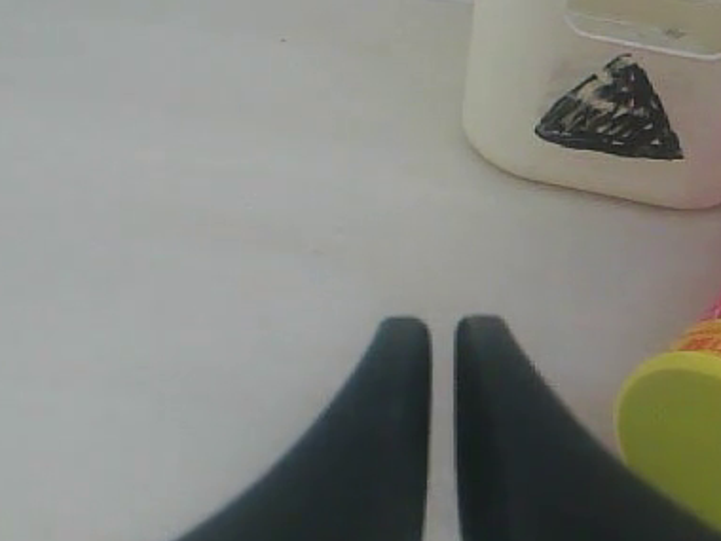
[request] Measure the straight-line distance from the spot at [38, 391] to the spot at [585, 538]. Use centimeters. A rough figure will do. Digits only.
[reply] 31
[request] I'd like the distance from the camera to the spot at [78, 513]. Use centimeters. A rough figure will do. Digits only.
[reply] 32
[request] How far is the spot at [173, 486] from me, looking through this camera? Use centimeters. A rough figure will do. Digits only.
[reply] 32
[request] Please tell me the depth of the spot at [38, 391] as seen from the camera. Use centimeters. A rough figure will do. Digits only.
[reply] 35
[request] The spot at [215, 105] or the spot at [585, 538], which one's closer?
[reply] spot at [585, 538]
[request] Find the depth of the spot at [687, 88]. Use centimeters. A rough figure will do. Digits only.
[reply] 42
